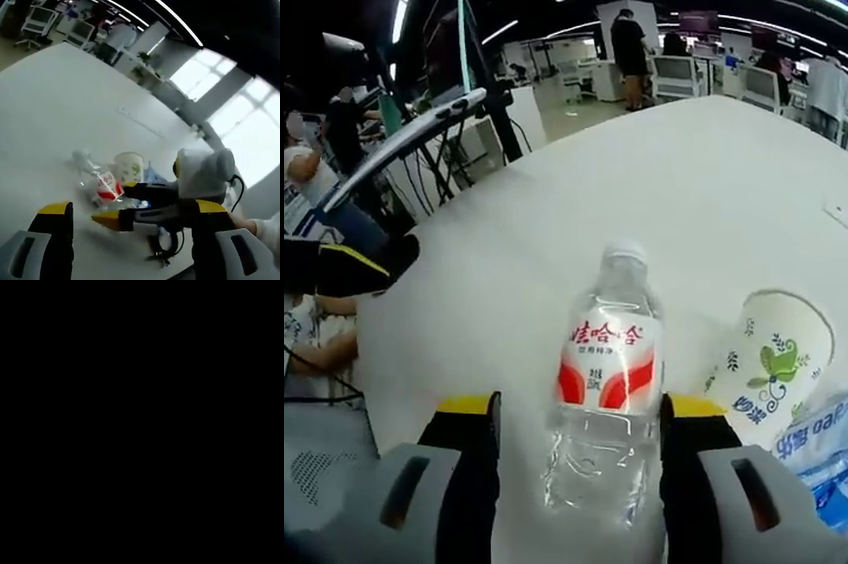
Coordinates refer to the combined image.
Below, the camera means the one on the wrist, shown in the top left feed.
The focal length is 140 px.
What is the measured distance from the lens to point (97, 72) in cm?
68.1

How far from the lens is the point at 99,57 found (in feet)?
7.719

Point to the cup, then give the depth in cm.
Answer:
(129, 166), 28.6 cm

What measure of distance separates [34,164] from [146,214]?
20.4 cm

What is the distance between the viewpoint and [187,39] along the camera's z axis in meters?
4.121

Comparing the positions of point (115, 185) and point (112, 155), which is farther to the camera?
point (112, 155)

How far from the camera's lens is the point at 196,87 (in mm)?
3441

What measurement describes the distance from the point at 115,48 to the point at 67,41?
933mm

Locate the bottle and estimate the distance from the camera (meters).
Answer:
[100, 183], 0.212 meters

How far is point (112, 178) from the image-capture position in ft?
0.772

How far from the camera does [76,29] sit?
67.50 inches

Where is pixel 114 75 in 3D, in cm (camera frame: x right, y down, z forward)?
(-16.0, -43.0, 84.5)

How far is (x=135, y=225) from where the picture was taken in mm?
148

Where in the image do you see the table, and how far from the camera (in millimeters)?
[36, 127], 235 millimeters

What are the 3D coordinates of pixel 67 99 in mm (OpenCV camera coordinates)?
(-216, -126, 367)

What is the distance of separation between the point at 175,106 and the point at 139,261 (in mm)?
2560

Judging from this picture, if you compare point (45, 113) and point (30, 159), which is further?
point (45, 113)

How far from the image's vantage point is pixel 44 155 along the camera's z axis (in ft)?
0.709

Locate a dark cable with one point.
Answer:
[164, 245]

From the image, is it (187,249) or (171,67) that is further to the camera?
(171,67)

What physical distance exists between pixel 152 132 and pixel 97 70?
1.556 feet
